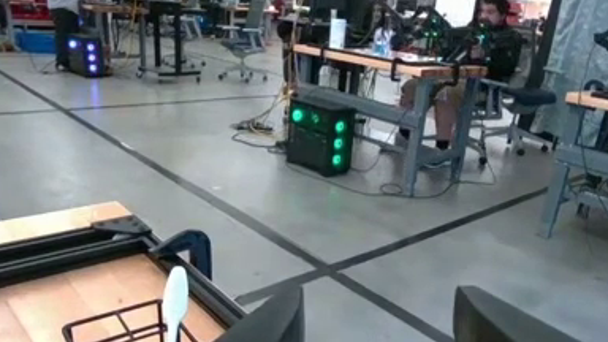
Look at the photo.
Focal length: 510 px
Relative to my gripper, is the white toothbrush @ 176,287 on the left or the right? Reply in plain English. Hmm, left.
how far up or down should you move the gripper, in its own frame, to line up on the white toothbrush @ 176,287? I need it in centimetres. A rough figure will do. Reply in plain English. It's 9 centimeters down in the gripper's frame.
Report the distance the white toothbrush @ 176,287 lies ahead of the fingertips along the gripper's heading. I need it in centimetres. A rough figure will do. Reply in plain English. Something like 17 centimeters.
